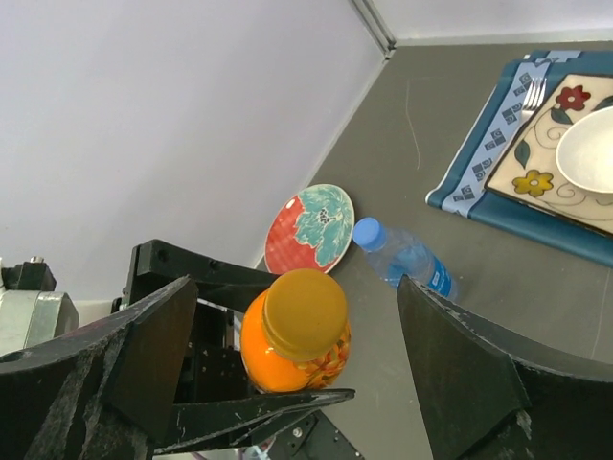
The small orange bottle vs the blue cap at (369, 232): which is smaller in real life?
The blue cap.
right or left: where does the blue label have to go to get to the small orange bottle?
Left.
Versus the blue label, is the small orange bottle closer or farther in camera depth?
Closer.
